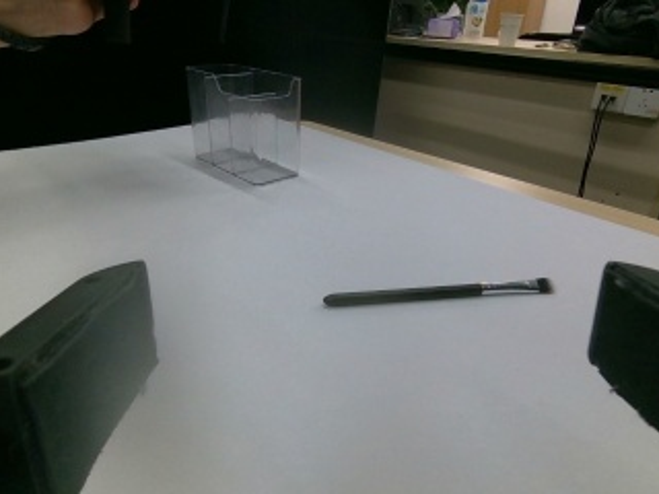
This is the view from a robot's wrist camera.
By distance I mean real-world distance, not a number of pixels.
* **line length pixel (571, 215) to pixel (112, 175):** 45.3 cm
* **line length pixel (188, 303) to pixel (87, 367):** 21.4 cm
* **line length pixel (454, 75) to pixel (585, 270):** 145.3 cm
